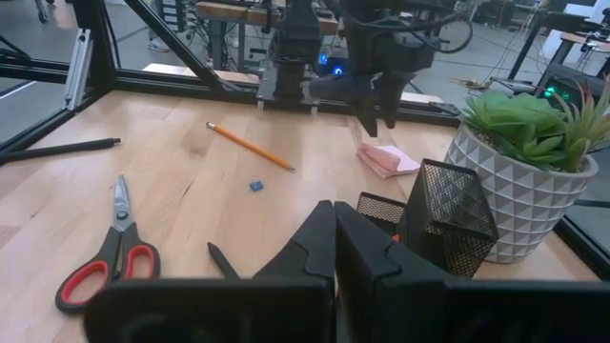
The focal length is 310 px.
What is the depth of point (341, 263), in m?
0.088
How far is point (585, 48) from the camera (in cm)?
314.6
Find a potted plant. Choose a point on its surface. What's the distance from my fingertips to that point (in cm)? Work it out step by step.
Where the fingertips would meet: pixel (334, 224), depth ~ 10.9 cm
Potted plant: pixel (526, 141), depth ~ 29.5 cm
Forward = object depth - fingertip depth = 29.5 - 10.9 = 18.6 cm
Right of the fingertips ~ 20.3 cm
Down from the fingertips ~ -4.7 cm
Distance = sqrt(forward**2 + right**2 + down**2) = sqrt(18.6**2 + 20.3**2 + (-4.7)**2) = 27.9 cm
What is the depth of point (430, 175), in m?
0.324
